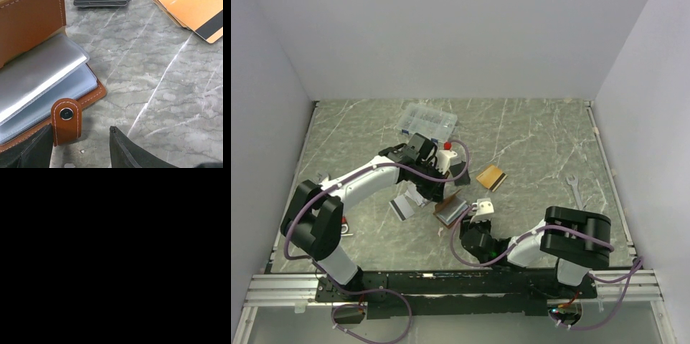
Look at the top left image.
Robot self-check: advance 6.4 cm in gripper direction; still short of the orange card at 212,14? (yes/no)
yes

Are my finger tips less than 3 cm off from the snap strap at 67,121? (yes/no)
yes

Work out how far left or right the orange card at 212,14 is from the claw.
right 11.9 cm

